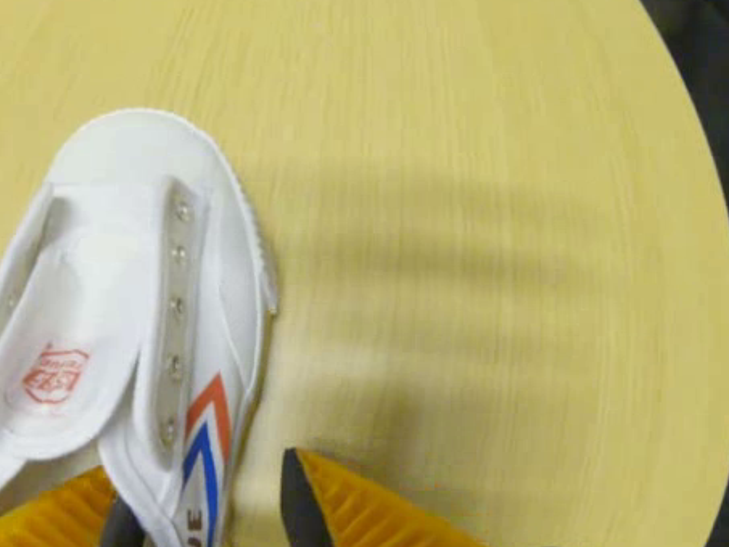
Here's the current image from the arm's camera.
- Give the depth of the spot at column 263, row 504 relative to the camera. Report lengths in metres.
= 0.177
- Give the depth of the spot at column 498, row 393 relative to the camera. Report lengths in metres.
= 0.206
- Give the depth of the spot at column 45, row 102 relative to the camera. Report lengths in metres.
= 0.221
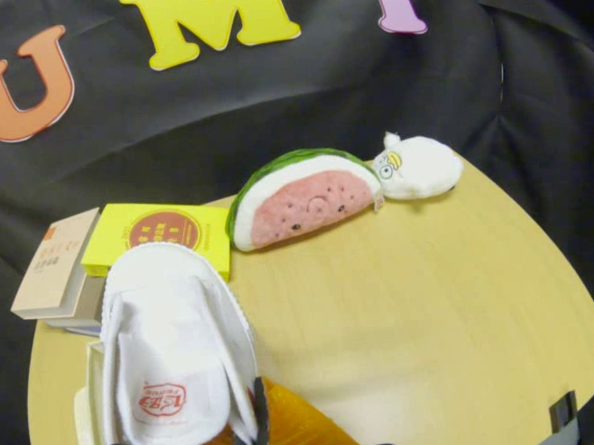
- Give the depth of the yellow box located at column 160, row 231 relative to the camera. Report lengths in metres.
= 0.488
- Give the depth of the spot at column 351, row 381 relative to the camera. Report lengths in metres.
= 0.333
- Give the depth of the small white plush located at column 422, row 167 relative to the camera. Report lengths in metres.
= 0.535
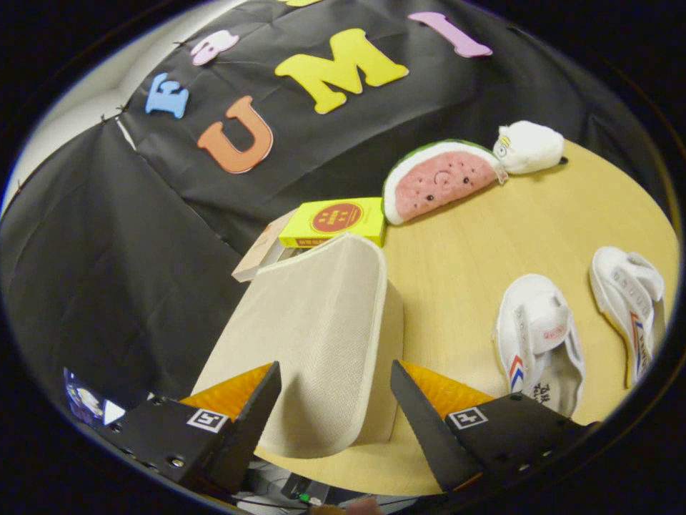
- Give the depth of the yellow carton located at column 334, row 220 relative to the camera. Report lengths in metres.
= 0.570
- Give the depth of the watermelon plush located at column 438, row 179 relative to the camera. Report lengths in metres.
= 0.429
- Give the depth of the wooden table located at column 484, row 243 relative to the camera. Report lengths in metres.
= 0.350
